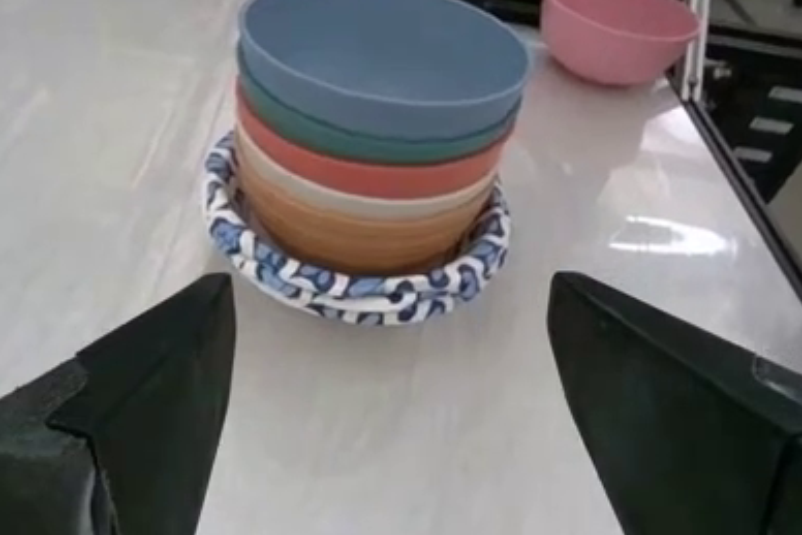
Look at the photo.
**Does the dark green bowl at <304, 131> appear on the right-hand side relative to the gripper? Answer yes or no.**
no

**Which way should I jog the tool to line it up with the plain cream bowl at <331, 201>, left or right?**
left

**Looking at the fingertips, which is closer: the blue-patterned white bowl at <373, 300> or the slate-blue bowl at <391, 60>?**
the blue-patterned white bowl

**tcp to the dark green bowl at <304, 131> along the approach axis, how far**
0.204 m

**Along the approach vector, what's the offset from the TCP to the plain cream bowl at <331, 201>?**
0.206 m

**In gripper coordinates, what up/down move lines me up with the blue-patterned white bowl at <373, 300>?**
down 0.112 m

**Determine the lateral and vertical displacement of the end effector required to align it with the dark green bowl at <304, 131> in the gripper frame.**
left 0.023 m, then down 0.024 m

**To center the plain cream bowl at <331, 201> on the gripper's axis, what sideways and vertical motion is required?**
left 0.010 m, then down 0.060 m

